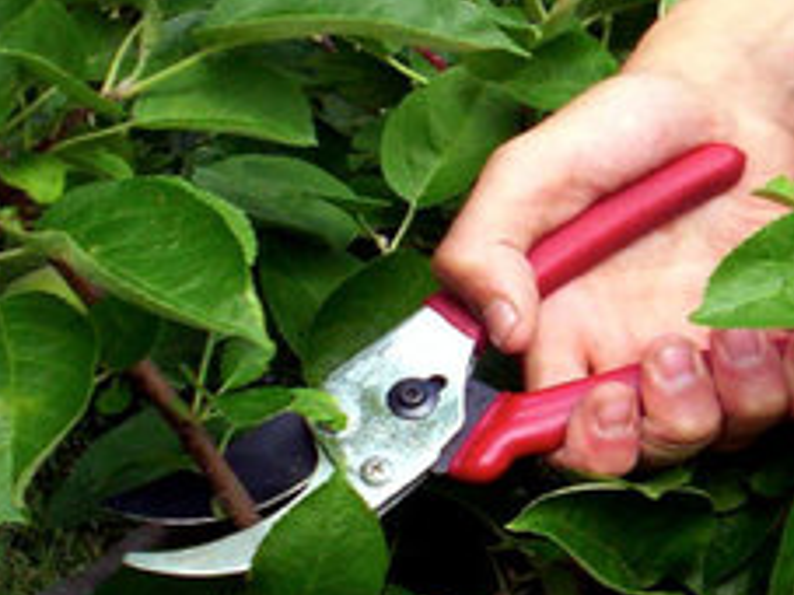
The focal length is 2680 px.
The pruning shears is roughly 52mm across.
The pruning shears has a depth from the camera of 788mm.
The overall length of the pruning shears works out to 207mm.
